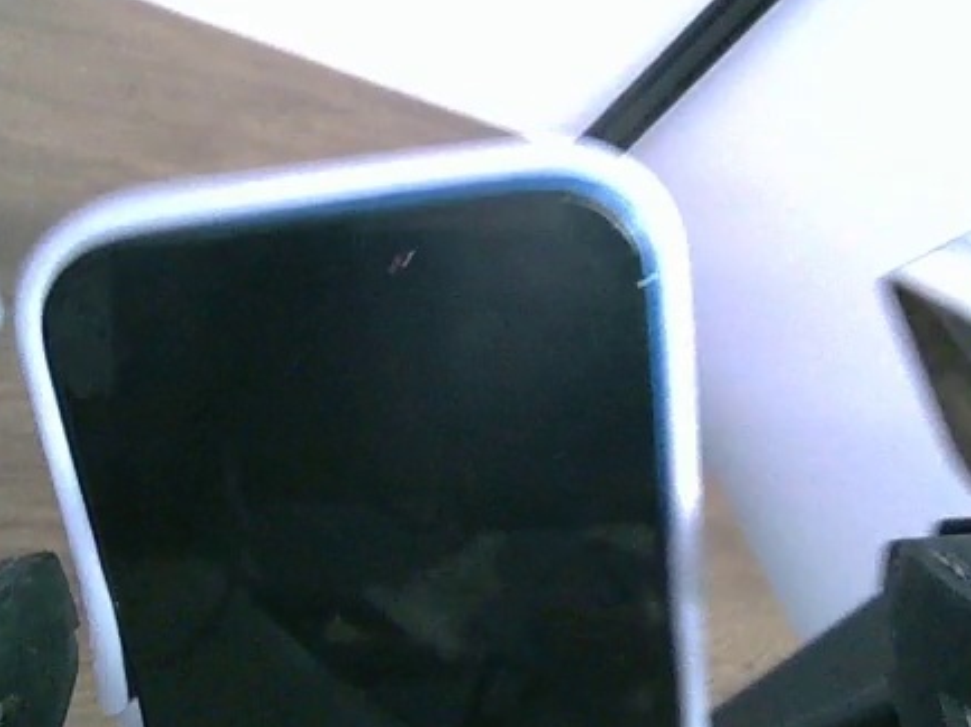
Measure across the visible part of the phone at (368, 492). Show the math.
Actual span ≈ 7.4 cm
Opposite edges: (64, 509), (698, 474)
Span in the image = √((698 − 64)² + (509 − 474)²) = 635 px
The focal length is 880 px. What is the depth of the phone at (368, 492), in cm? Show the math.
Distance = focal length × actual span / span in the image = 880 × 7.4 / 635 = 10.3 cm
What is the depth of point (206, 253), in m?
0.092
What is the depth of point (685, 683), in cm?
11.0
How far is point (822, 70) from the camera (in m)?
0.682
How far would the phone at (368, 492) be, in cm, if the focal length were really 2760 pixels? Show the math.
Distance = focal length × actual span / span in the image = 2760 × 7.4 / 635 = 32.2 cm
